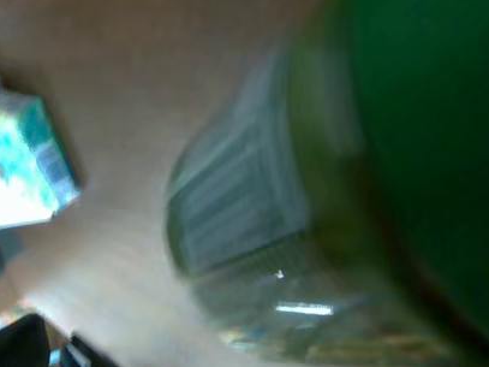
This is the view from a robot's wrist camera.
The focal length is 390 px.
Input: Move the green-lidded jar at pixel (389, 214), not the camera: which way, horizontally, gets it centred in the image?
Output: left
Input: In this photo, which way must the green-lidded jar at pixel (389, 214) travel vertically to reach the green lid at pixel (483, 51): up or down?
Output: up
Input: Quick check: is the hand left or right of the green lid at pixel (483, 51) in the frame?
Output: left
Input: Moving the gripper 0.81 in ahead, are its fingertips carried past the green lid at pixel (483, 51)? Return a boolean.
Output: true
